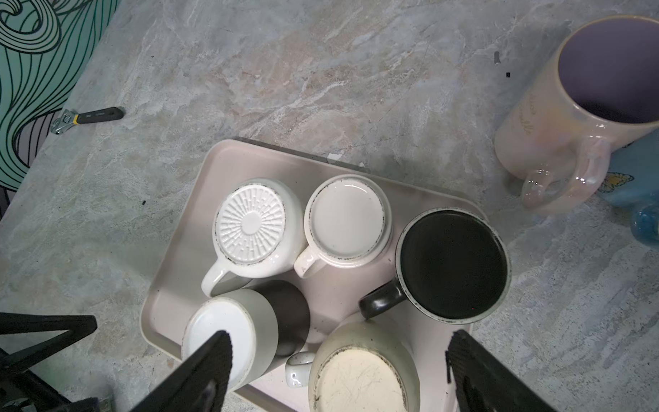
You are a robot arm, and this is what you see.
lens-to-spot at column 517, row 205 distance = 10.3 inches
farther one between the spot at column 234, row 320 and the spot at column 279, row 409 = The spot at column 279, row 409
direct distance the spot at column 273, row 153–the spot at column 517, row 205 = 11.8 inches
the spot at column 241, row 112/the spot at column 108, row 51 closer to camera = The spot at column 241, row 112
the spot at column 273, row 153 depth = 13.2 inches
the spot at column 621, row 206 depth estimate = 9.0 inches
